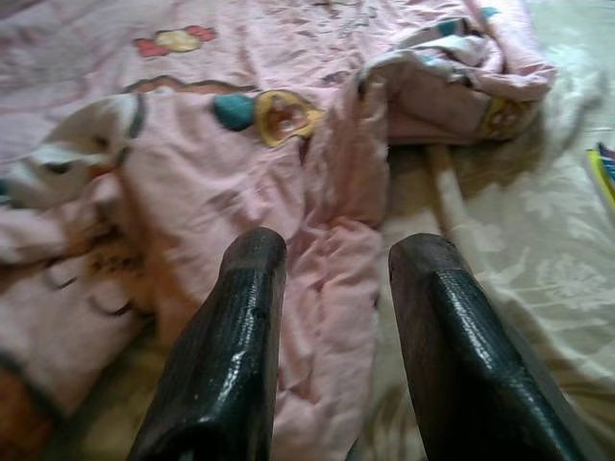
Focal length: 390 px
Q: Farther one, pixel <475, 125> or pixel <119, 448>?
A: Pixel <475, 125>
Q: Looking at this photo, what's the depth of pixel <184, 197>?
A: 0.28 metres
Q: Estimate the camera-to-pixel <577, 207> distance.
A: 0.39 metres
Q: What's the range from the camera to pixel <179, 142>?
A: 0.30 metres
